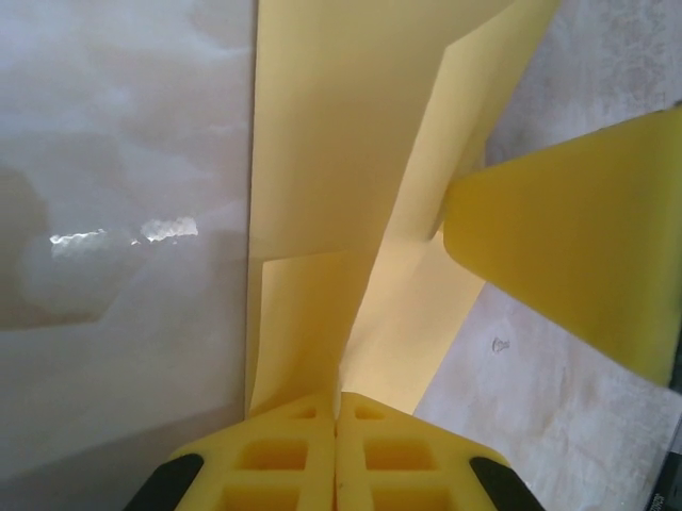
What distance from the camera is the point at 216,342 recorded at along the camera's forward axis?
80 mm

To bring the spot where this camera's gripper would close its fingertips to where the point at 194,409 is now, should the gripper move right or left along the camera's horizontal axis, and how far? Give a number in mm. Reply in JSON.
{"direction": "left", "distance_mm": 27}

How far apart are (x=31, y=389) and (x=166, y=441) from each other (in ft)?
0.08

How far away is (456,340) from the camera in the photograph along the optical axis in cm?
13.8

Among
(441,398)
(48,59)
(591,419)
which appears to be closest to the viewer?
(48,59)

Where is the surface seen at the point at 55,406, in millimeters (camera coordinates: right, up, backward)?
(-42, -22, -62)

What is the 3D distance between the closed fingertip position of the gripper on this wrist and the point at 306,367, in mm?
12

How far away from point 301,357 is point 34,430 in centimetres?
5.0

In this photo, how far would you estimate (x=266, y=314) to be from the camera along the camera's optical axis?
3.46 inches

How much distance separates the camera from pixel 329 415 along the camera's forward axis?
78 millimetres

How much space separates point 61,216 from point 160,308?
0.02 metres

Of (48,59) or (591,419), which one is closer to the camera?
(48,59)

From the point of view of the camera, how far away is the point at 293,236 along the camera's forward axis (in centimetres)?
9.2

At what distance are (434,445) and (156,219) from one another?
59 millimetres

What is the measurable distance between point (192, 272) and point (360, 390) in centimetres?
5.6

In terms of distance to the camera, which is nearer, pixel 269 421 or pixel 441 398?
pixel 269 421

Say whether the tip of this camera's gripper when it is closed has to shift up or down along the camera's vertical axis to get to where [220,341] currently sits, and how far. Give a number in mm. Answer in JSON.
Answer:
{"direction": "up", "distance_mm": 19}

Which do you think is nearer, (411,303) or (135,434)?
(135,434)

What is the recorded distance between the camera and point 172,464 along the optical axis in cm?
6.0

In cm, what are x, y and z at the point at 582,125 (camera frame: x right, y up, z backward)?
(12.8, 6.9, -21.4)

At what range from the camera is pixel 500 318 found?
0.518 feet

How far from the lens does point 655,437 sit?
364 mm

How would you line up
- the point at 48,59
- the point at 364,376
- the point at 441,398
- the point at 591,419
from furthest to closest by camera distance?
the point at 591,419
the point at 441,398
the point at 364,376
the point at 48,59

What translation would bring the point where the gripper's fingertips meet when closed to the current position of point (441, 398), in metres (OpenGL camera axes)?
(0.033, -0.010, -0.039)

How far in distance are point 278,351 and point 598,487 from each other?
261 millimetres

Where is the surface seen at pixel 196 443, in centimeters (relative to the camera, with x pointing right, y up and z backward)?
(-2.2, -3.0, -6.7)

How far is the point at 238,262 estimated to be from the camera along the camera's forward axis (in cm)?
8.2
